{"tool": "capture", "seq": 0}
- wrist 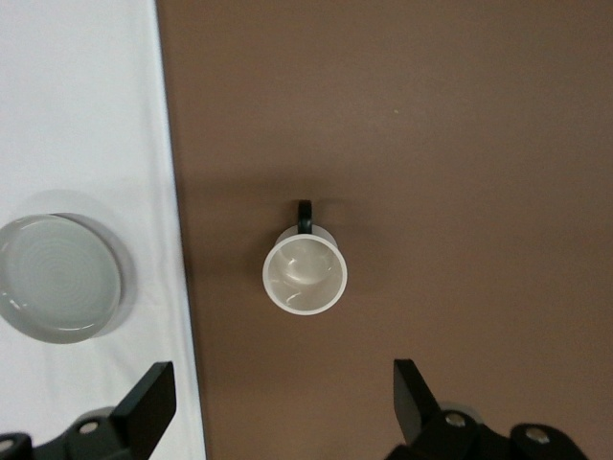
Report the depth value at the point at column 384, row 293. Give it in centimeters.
51.0 centimetres
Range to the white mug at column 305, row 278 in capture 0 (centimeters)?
50.7 centimetres
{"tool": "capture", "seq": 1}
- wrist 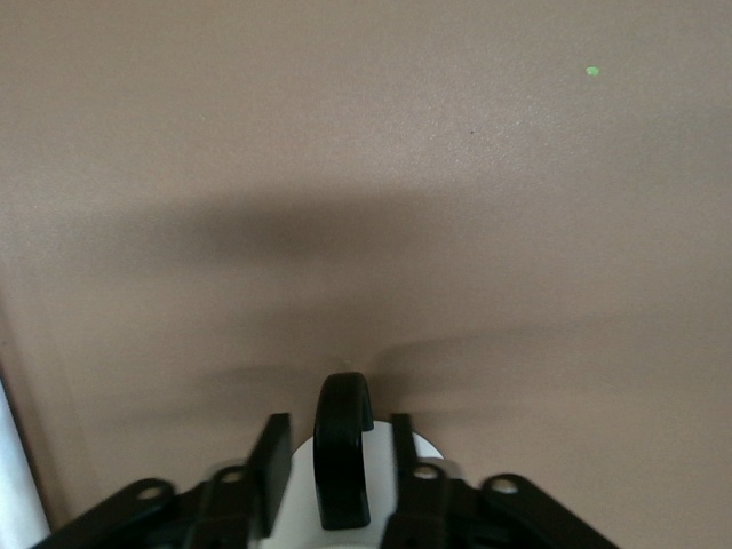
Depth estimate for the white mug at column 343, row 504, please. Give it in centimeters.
15.3 centimetres
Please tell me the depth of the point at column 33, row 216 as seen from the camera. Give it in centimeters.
20.0 centimetres
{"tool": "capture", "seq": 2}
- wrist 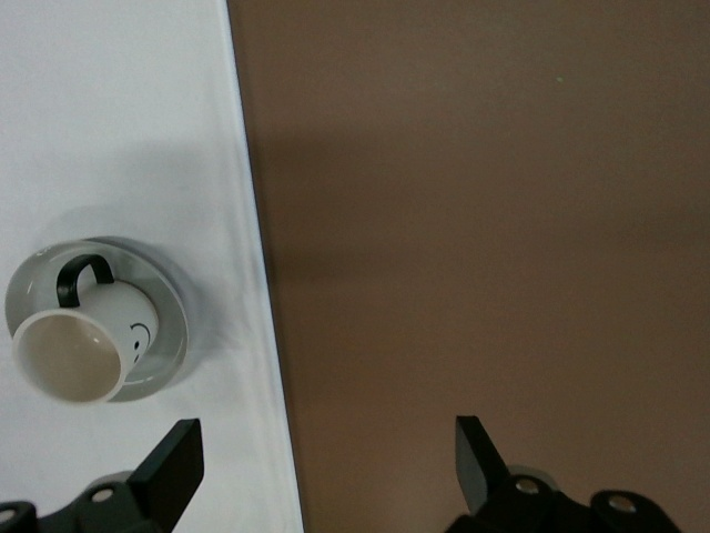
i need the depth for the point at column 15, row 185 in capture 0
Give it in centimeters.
48.7 centimetres
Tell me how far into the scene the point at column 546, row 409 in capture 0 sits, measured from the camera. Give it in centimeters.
54.3 centimetres
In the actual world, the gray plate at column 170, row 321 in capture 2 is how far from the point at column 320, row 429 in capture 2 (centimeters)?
20.9 centimetres
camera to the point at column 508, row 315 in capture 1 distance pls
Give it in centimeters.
20.1 centimetres
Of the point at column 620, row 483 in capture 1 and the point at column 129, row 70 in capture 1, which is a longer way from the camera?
the point at column 620, row 483 in capture 1
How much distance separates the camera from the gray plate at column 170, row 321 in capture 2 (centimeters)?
45.1 centimetres
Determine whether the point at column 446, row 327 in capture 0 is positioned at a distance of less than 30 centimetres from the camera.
no
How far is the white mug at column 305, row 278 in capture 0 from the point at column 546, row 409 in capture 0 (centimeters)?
41.0 centimetres
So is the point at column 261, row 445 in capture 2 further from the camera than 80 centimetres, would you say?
no
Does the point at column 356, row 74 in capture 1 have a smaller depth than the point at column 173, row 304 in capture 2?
yes
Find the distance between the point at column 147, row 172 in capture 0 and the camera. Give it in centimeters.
48.0 centimetres
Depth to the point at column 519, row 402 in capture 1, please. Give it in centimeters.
20.9 centimetres
